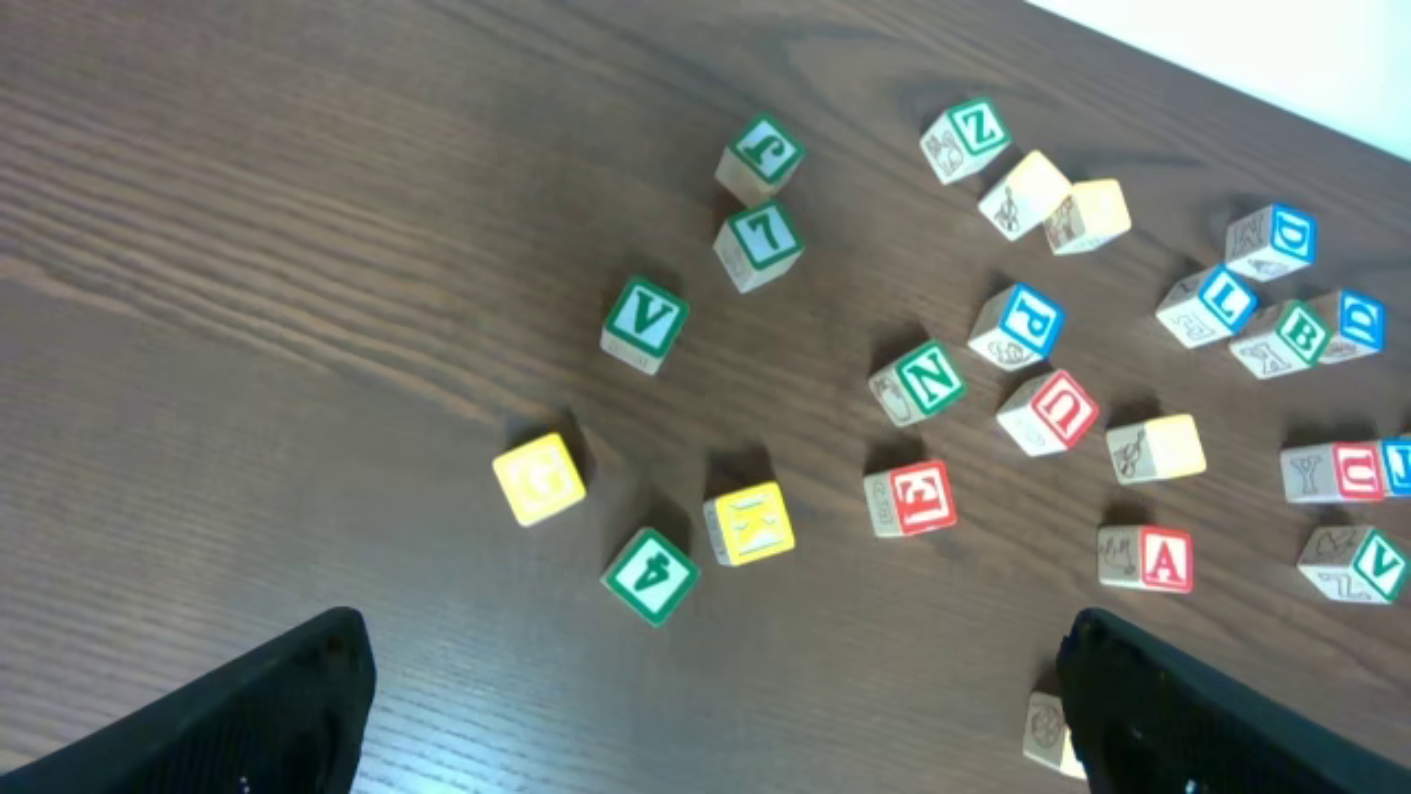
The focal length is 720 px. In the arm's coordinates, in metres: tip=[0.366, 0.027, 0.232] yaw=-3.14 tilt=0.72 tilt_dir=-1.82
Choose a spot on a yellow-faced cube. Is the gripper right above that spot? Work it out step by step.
Yellow-faced cube: at (746, 517)
Where the gripper would land: (592, 595)
Error right in the image ≈ 0.063 m
Error up in the image ≈ 0.034 m
Image right, in the arm's axes = (cos(yaw), sin(yaw)) = (cos(-3.14), sin(-3.14)) = (-1.000, -0.002)
Image up, in the arm's axes = (-sin(yaw), cos(yaw)) = (0.002, -1.000)
Move = error right × image right + error up × image up = 0.063 × (-1.000, -0.002) + 0.034 × (0.002, -1.000) = (-0.063, -0.034) m
Target = tip + move = (0.366, 0.027) + (-0.063, -0.034) = (0.303, -0.007) m
Distance to move = √((-0.063)² + (-0.034)²) = 0.072 m
Lined up (within 0.02 m)? 0.072 ≥ 0.02, so no
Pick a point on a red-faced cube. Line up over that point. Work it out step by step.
Red-faced cube: at (909, 492)
Where the gripper would land: (592, 595)
Error right in the image ≈ 0.141 m
Error up in the image ≈ 0.047 m
Image right, in the arm's axes = (cos(yaw), sin(yaw)) = (cos(-3.14), sin(-3.14)) = (-1.000, -0.002)
Image up, in the arm's axes = (-sin(yaw), cos(yaw)) = (0.002, -1.000)
Move = error right × image right + error up × image up = 0.141 × (-1.000, -0.002) + 0.047 × (0.002, -1.000) = (-0.141, -0.047) m
Target = tip + move = (0.366, 0.027) + (-0.141, -0.047) = (0.225, -0.020) m
Distance to move = √((-0.141)² + (-0.047)²) = 0.149 m
Already lined up (within 0.02 m)? 0.149 ≥ 0.02, so no
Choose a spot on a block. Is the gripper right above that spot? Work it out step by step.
Block: at (536, 473)
Where the gripper would land: (592, 595)
Error right in the image ≈ -0.027 m
Error up in the image ≈ 0.050 m
Image right, in the arm's axes = (cos(yaw), sin(yaw)) = (cos(-3.14), sin(-3.14)) = (-1.000, -0.002)
Image up, in the arm's axes = (-sin(yaw), cos(yaw)) = (0.002, -1.000)
Move = error right × image right + error up × image up = -0.027 × (-1.000, -0.002) + 0.050 × (0.002, -1.000) = (0.027, -0.050) m
Target = tip + move = (0.366, 0.027) + (0.027, -0.050) = (0.393, -0.023) m
Distance to move = √(0.027² + (-0.050)²) = 0.057 m
Lined up (within 0.02 m)? 0.057 ≥ 0.02, so no
